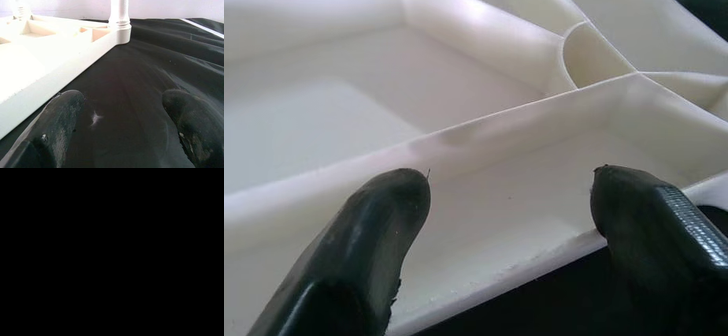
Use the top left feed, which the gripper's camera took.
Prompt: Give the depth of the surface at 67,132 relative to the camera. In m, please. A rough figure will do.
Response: About 0.07 m

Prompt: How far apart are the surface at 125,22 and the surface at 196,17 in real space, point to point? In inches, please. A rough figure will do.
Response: About 13 in

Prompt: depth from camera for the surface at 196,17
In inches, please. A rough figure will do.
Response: About 18 in

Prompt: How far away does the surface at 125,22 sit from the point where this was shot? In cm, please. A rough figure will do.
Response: About 29 cm

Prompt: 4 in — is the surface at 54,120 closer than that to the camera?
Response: Yes

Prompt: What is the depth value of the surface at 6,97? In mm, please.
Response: About 121 mm

